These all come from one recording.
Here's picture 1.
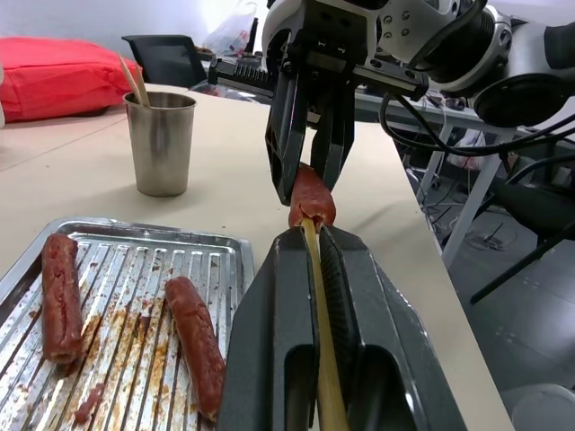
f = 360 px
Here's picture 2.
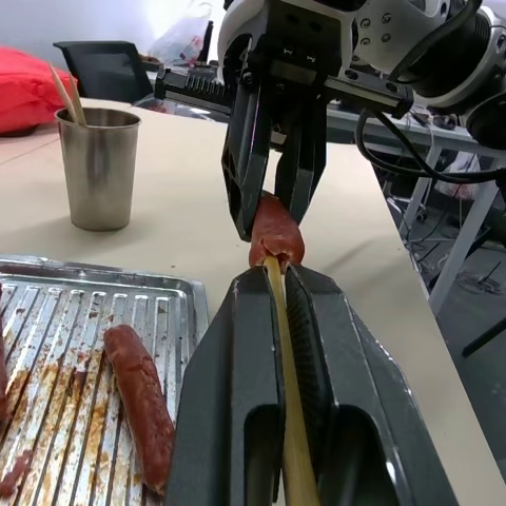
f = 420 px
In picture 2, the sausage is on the left.
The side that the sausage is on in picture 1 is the left.
